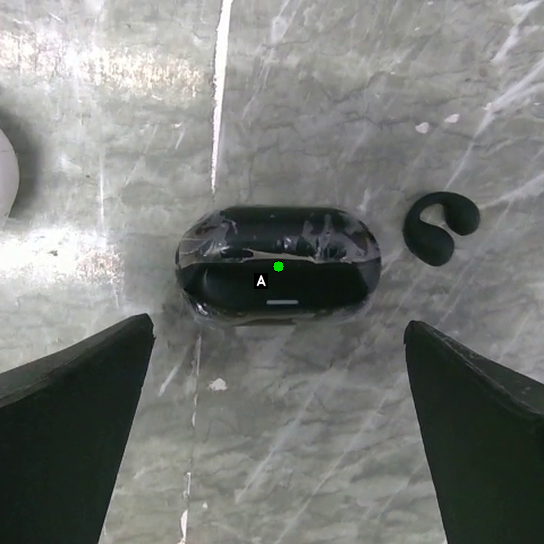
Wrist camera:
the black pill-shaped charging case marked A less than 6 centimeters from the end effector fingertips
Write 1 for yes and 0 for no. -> 1
